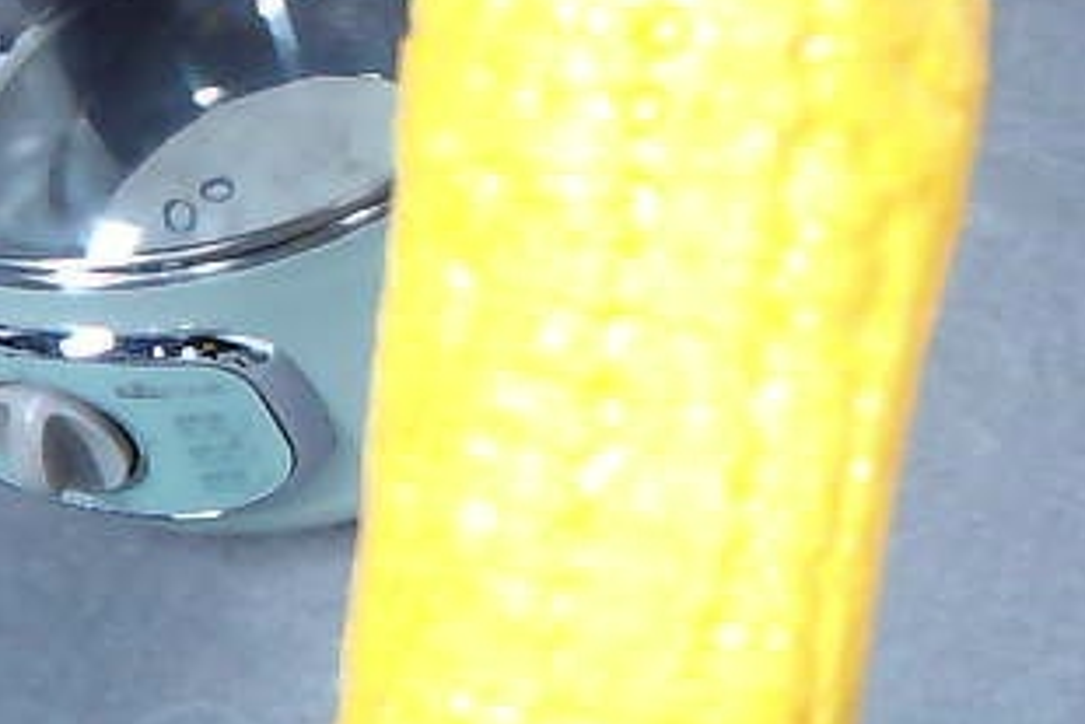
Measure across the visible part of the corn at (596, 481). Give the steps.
True size ≈ 3.4 cm
Opposite edges: (369, 457), (891, 514)
Size in pixels = √((891 − 369)² + (514 − 457)²) = 525 px
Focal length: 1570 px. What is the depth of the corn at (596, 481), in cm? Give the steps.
Distance = focal length × true size ÷ size in pixels = 1570 × 3.4 ÷ 525 = 10.2 cm
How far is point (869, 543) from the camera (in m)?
0.100
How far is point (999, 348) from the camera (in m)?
0.476
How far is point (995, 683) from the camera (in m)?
0.429
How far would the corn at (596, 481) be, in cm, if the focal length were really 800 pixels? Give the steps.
Distance = focal length × true size ÷ size in pixels = 800 × 3.4 ÷ 525 = 5.2 cm
